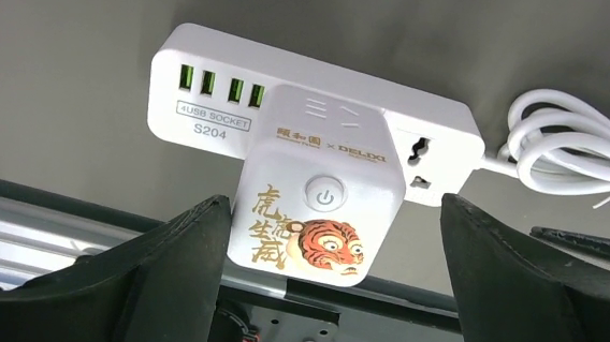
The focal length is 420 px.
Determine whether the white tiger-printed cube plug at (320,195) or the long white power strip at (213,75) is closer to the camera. the white tiger-printed cube plug
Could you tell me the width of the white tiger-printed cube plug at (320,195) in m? about 0.057 m
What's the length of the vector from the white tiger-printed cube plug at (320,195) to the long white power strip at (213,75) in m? about 0.082 m
